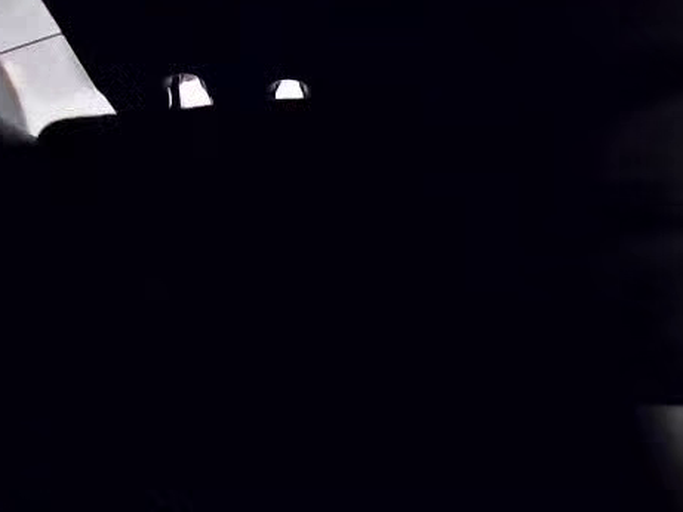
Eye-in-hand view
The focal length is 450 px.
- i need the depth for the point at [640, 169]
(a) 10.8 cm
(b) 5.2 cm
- (a) 10.8 cm
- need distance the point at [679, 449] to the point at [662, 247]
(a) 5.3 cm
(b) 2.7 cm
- (a) 5.3 cm
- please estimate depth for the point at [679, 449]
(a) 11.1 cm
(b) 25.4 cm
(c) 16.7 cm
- (a) 11.1 cm
